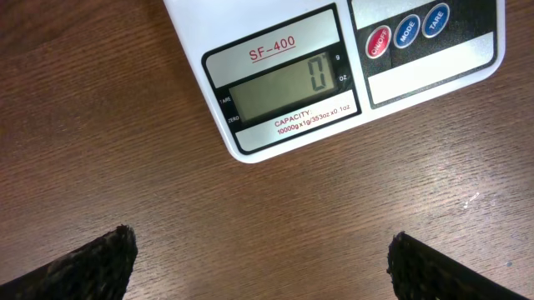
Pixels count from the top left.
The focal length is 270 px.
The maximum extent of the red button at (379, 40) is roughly 1.6 centimetres.
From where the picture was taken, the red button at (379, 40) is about 13.3 centimetres away.
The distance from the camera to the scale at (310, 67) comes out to 13.6 centimetres.
